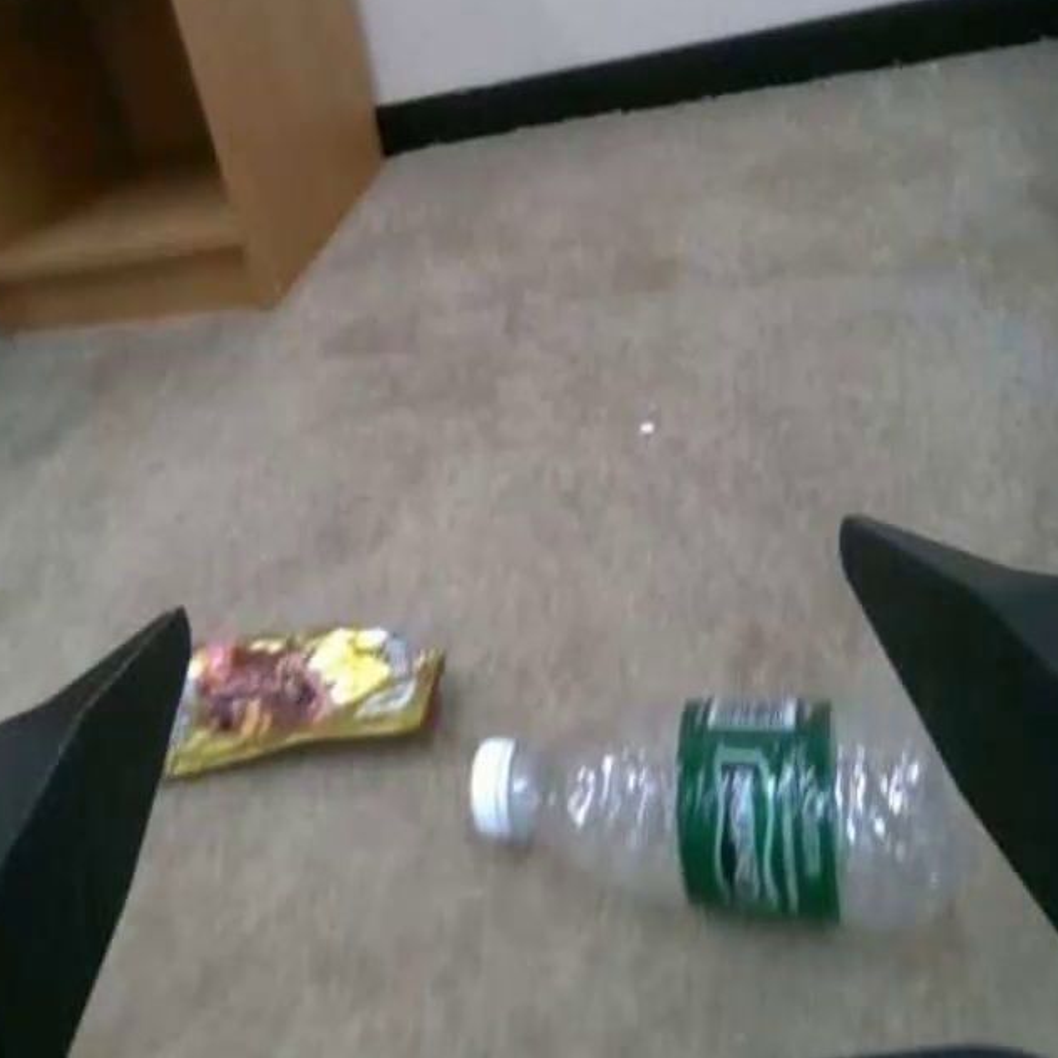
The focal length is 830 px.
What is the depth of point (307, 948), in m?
0.352
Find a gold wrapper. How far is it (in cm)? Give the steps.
Pixel: (273, 693)
Opposite edges: (288, 635), (309, 741)
Apparent size = √((309 − 288)² + (741 − 635)²) = 108 px
Real size ≈ 5.7 cm
Depth = focal length × real size / apparent size = 830 × 5.7 / 108 = 43.8 cm
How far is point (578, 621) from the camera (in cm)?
44.1
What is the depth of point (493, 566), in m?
0.486
